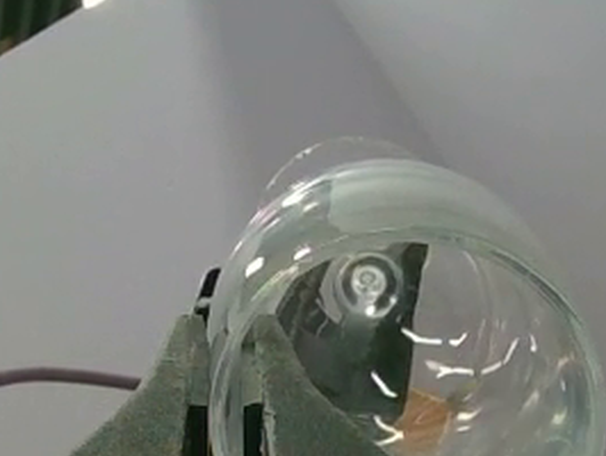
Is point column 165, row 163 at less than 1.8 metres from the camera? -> yes
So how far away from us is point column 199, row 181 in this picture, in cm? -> 96.3 centimetres
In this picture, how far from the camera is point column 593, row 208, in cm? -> 90.0 centimetres
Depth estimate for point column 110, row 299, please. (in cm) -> 91.4 centimetres
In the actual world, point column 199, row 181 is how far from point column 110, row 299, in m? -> 0.159 metres
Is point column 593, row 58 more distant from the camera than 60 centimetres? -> yes
